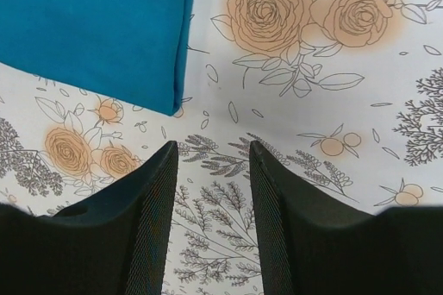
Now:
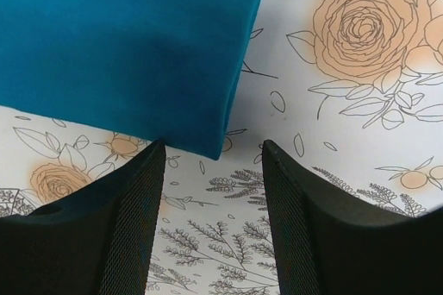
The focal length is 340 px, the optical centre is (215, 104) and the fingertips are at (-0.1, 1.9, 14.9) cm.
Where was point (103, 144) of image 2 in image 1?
[94, 111]
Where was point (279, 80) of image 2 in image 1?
[211, 55]
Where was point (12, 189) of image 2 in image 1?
[33, 150]
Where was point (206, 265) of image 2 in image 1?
[175, 231]
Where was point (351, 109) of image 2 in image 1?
[267, 79]
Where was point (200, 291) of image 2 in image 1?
[173, 259]
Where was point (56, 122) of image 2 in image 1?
[62, 92]
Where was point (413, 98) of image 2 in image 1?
[314, 69]
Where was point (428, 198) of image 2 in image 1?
[349, 166]
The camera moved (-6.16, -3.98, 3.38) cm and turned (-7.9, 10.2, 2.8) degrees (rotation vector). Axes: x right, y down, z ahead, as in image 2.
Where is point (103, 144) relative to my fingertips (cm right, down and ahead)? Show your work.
In image 1: (94, 111)
Lens distortion: small
Without the rotation = (94, 111) rotated by (7.9, -10.2, -2.8) degrees = (19, 70)
Shift in x = 19 - 103 = -84 px
Pixels from centre = 19 - 215 = -196 px
Depth = (focal length × move right - pixels from centre × move ahead) / shift = (340 × (-6.16) - (-196) × 3.38) / (-84) = (-2094.4 - (-662.48)) / (-84) = -1431.92 / (-84) = 17.0 cm
Right of the camera = (x - centre x) × depth / focal length = (103 - 215) × 17.0 / 340 = -5.6 cm
Down from the camera = (y - centre y) × depth / focal length = (144 - 104) × 17.0 / 340 = 2.0 cm
From the fingertips = (right, down, depth) - fingertips = (-5.6, 2.0, 17.0) - (-0.1, 1.9, 14.9) = (-5.5, 0.1, 2.1) cm
Is that point where the fingertips would close? no
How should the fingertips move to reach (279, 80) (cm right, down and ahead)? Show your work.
In image 1: (211, 55)
Lens distortion: small
Without the rotation = (211, 55) rotated by (7.9, -10.2, -2.8) degrees = (145, 6)
Shift in x = 145 - 279 = -134 px
Pixels from centre = 145 - 215 = -70 px
Depth = (focal length × move right - pixels from centre × move ahead) / shift = (340 × (-6.16) - (-70) × 3.38) / (-134) = (-2094.4 - (-236.6)) / (-134) = -1857.8 / (-134) = 13.9 cm
Right of the camera = (x - centre x) × depth / focal length = (279 - 215) × 13.9 / 340 = 2.6 cm
Down from the camera = (y - centre y) × depth / focal length = (80 - 104) × 13.9 / 340 = -1.0 cm
From the fingertips = (right, down, depth) - fingertips = (2.6, -1.0, 13.9) - (-0.1, 1.9, 14.9) = (2.7, -2.9, -1.0) cm
Is that point where the fingertips would close? no
